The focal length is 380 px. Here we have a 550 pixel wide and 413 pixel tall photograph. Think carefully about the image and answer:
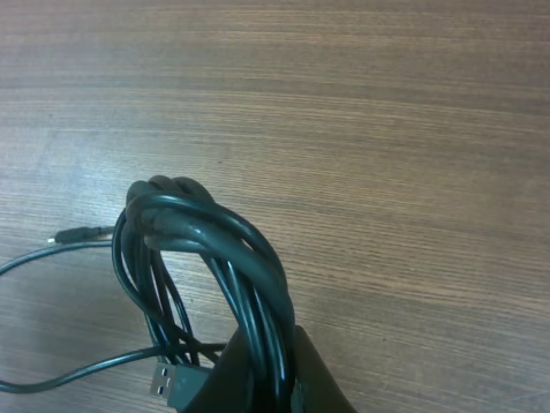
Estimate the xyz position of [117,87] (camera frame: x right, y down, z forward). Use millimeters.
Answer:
(-145, -110, 342)

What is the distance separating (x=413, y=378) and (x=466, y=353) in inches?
1.44

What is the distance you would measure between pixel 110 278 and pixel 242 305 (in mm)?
235

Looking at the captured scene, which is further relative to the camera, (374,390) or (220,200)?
(220,200)

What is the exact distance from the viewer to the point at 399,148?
283 mm

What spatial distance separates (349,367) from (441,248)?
0.10 meters

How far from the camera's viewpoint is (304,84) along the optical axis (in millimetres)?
314

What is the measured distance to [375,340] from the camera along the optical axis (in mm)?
242

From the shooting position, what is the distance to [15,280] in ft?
0.96

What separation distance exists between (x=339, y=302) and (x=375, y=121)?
14.2 cm

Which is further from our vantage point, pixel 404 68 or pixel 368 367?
pixel 404 68

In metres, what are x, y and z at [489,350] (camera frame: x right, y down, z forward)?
(0.133, 0.089, 0.231)

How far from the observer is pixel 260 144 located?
0.988ft

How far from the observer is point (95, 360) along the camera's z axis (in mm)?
262

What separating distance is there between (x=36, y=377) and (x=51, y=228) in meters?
0.11

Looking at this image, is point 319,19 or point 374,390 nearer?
point 374,390

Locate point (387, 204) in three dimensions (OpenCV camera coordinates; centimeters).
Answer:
(8.2, -0.1, 27.0)

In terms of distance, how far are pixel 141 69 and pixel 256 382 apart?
335 mm

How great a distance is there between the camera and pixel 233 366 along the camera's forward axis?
2.72 inches

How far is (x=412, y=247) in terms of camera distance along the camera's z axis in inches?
10.15

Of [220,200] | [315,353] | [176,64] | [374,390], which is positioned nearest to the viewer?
[315,353]

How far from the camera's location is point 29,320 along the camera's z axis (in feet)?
0.92

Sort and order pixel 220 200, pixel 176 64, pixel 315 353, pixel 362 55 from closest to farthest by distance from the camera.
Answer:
1. pixel 315 353
2. pixel 220 200
3. pixel 362 55
4. pixel 176 64
